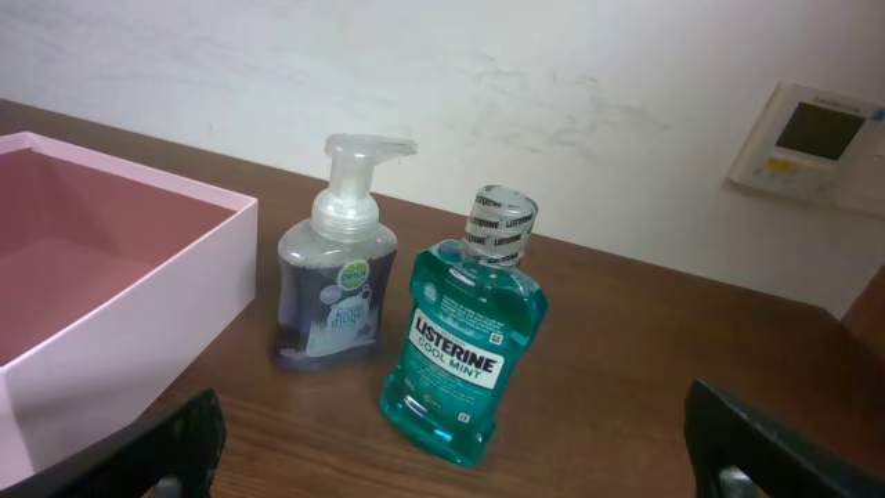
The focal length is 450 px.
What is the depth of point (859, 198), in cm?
55.9
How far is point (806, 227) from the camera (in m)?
0.591
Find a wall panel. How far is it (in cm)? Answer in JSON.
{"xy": [812, 139], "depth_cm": 52.9}
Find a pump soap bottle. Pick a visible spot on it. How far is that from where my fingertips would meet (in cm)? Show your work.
Where the fingertips would meet: at (437, 412), depth ~ 9.5 cm
Pump soap bottle: at (336, 282), depth ~ 29.0 cm
Forward = object depth - fingertip depth = 29.0 - 9.5 = 19.5 cm
Right of the fingertips ~ -6.6 cm
Down from the fingertips ~ -1.2 cm
Straight-line distance = sqrt(forward**2 + right**2 + down**2) = sqrt(19.5**2 + (-6.6)**2 + (-1.2)**2) = 20.6 cm
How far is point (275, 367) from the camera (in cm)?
32.1
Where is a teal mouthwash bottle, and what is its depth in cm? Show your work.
Location: (463, 345)
Edges: (412, 294), (528, 346)
Size in the image = sqrt((528 - 412)**2 + (346 - 294)**2) = 127 px
Real size ~ 6.9 cm
Depth = focal length * real size / size in the image = 450 * 6.9 / 127 = 24.4 cm
